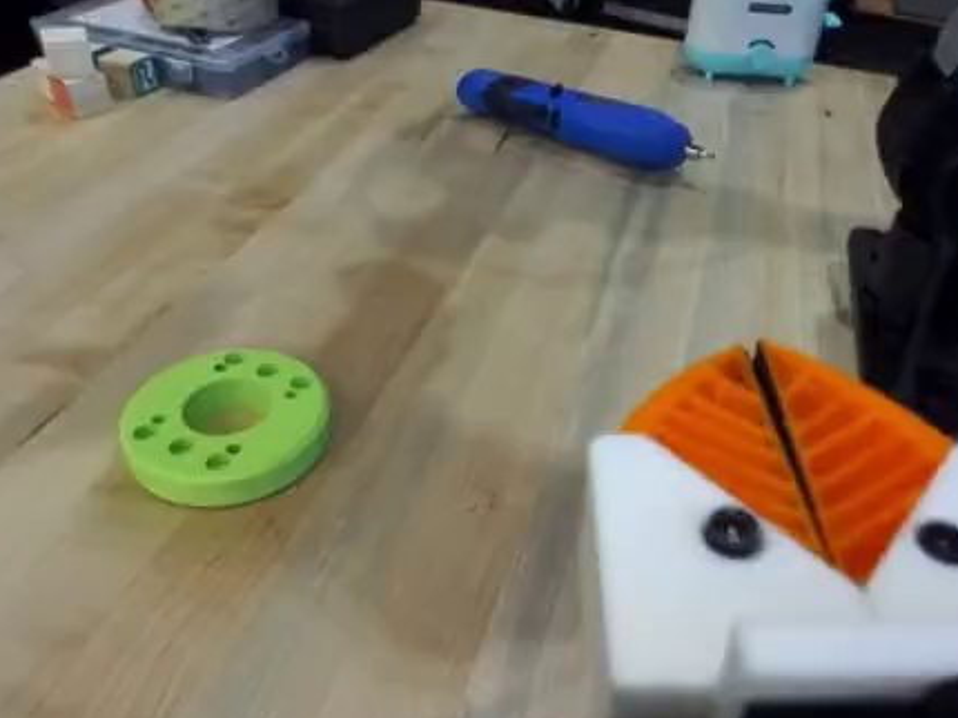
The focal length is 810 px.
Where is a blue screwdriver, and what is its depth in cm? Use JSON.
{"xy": [575, 119], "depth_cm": 63.7}
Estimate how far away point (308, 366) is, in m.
0.422
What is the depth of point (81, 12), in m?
0.716
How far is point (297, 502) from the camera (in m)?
0.351
